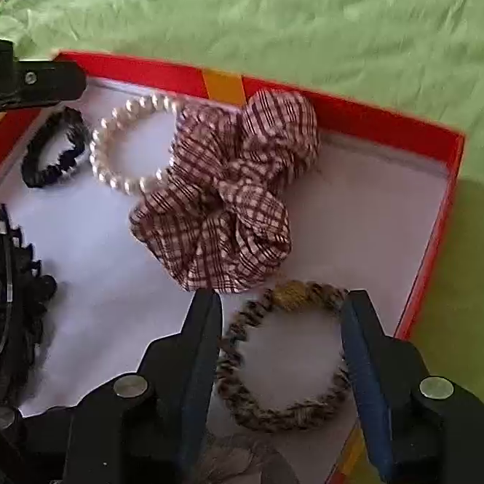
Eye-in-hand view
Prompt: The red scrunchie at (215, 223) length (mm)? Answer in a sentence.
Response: At full length, the red scrunchie at (215, 223) measures close to 96 mm.

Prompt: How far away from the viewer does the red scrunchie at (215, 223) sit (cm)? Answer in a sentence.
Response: The red scrunchie at (215, 223) sits 17.8 cm from the camera.

